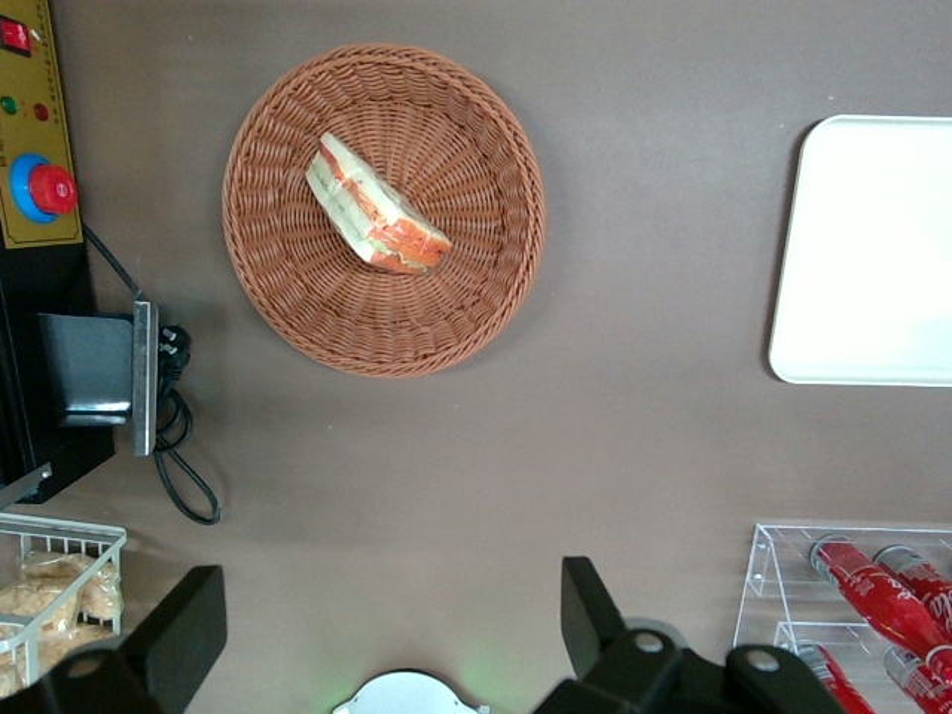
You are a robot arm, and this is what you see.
**Question:** Point to a sandwich.
**Answer:** <375, 206>

**Question:** From this photo, how wide is the basket at <299, 319>?
**Answer:** I'd estimate 29.0 centimetres.

